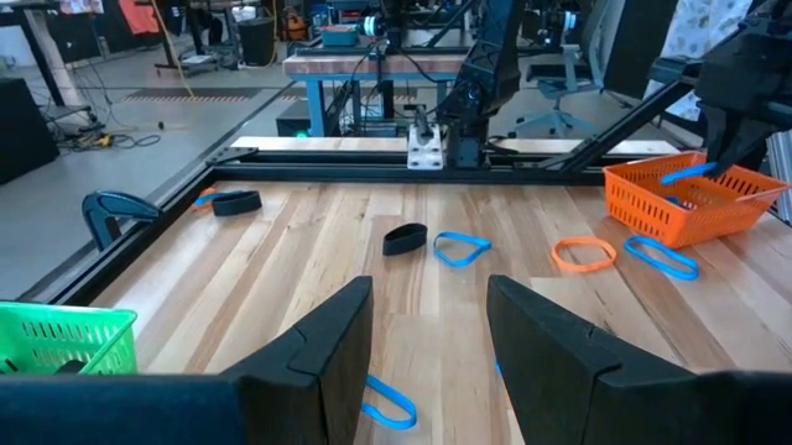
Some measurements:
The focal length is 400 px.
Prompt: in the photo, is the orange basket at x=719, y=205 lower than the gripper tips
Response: No.

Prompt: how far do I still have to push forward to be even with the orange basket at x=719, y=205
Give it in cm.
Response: Estimated 28 cm.

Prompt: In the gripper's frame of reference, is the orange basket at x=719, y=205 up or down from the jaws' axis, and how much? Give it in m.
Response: You'd move 0.06 m down.

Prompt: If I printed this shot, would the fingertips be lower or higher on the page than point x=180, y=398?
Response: In the shot, the fingertips appear higher than point x=180, y=398.

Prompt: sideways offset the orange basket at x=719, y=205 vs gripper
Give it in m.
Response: About 0.31 m right, I think.

